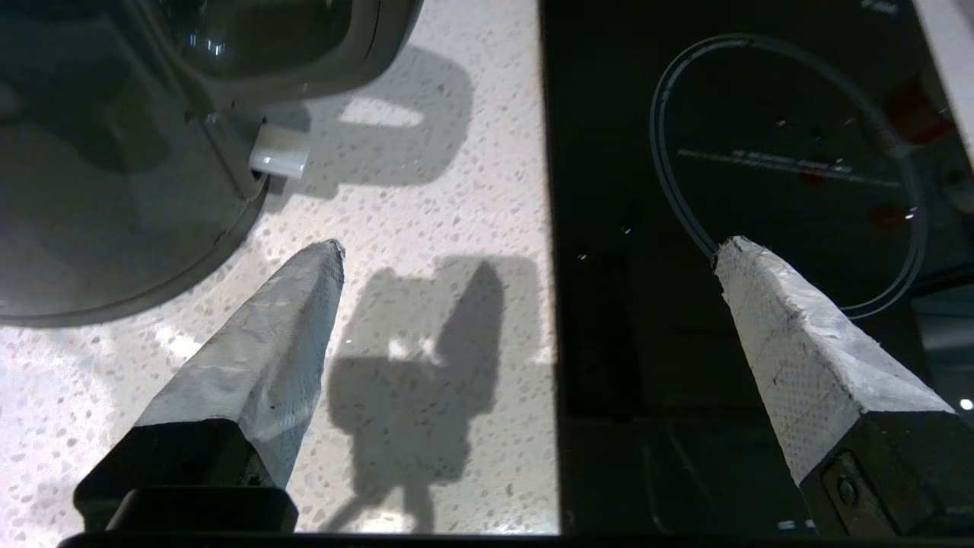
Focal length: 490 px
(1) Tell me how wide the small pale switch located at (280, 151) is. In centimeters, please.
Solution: 1.8 centimeters.
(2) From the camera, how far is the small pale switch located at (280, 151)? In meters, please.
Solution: 0.173 meters.
